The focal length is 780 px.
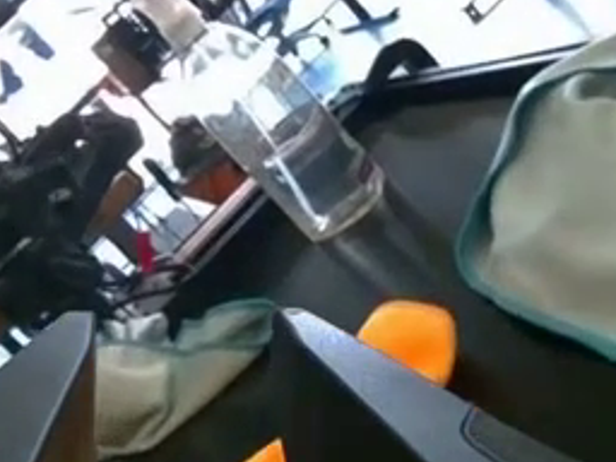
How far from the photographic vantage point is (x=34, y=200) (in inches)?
24.88

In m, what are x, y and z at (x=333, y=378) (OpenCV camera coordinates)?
(0.002, 0.016, 0.087)

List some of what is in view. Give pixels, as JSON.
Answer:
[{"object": "clear spray bottle", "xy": [289, 152]}]

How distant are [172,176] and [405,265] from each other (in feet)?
9.810

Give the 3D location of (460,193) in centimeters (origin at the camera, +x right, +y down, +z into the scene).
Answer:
(10.1, -2.6, 57.9)

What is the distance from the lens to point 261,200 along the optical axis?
818 mm

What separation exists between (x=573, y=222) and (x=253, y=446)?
23.3cm

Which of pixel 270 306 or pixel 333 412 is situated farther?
pixel 270 306

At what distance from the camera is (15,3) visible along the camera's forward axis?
4.450m

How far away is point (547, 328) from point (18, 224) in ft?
1.347

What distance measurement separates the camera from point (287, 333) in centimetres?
10.3

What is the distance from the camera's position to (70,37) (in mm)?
4573

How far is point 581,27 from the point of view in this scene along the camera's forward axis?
2931 millimetres

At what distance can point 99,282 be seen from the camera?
0.750 m

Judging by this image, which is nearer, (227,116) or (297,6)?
(227,116)

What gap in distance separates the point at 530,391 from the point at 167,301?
0.451 meters

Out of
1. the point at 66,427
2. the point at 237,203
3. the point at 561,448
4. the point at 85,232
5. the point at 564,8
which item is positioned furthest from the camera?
the point at 564,8

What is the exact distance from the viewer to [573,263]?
39.4 centimetres
